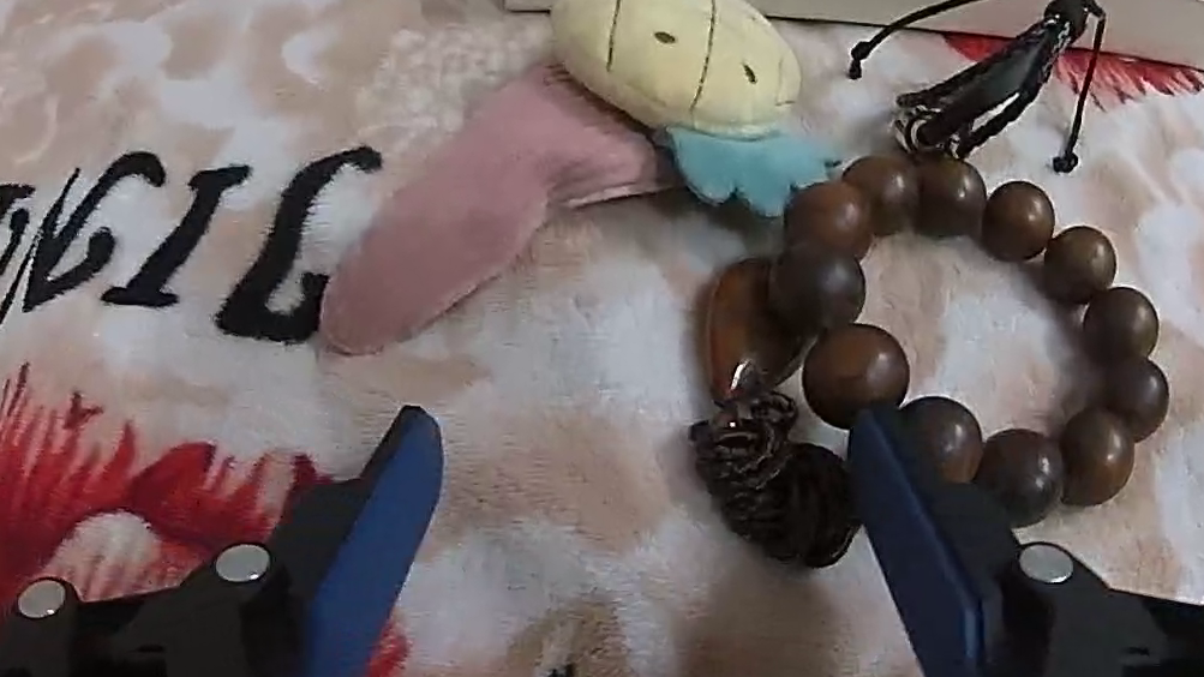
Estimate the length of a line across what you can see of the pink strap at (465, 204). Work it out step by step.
Real span ≈ 7.1 cm
Endpoints: (332, 283), (616, 116)
Span in the image = sqrt((616 - 332)^2 + (283 - 116)^2) = 329 px
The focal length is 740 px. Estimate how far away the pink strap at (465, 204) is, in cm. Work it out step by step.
Distance from the camera = focal length * real span / span in the image = 740 * 7.1 / 329 = 16.0 cm
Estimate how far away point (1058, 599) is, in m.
0.064
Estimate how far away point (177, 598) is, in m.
0.063
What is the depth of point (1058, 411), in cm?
14.1
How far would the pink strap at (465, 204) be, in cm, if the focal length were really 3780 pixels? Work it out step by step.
Distance from the camera = focal length * real span / span in the image = 3780 * 7.1 / 329 = 81.6 cm
